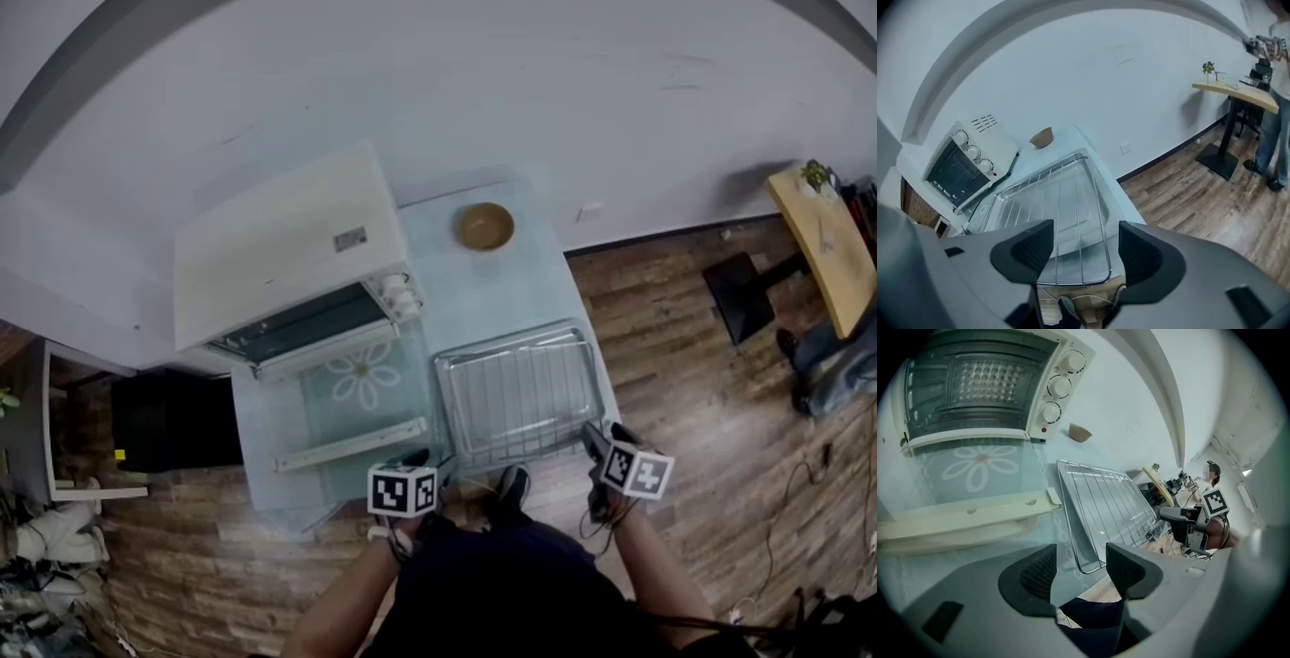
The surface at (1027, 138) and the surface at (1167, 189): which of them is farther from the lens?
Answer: Ranking the surface at (1027, 138) and the surface at (1167, 189) by depth, the farther comes out as the surface at (1167, 189).
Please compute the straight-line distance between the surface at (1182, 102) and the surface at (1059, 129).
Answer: The estimated distance from the surface at (1059, 129) to the surface at (1182, 102) is 41.7 inches.
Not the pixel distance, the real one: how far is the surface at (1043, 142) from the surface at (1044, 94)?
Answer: The straight-line distance between the surface at (1043, 142) and the surface at (1044, 94) is 12.8 inches.
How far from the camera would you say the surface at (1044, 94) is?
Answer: The surface at (1044, 94) lies at roughly 21.7 inches from the camera.
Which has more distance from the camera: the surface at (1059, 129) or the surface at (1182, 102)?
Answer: Measured from the camera, the farther of the surface at (1182, 102) and the surface at (1059, 129) is the surface at (1182, 102).
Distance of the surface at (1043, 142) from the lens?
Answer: The scene depth at the surface at (1043, 142) is 17.7 inches.
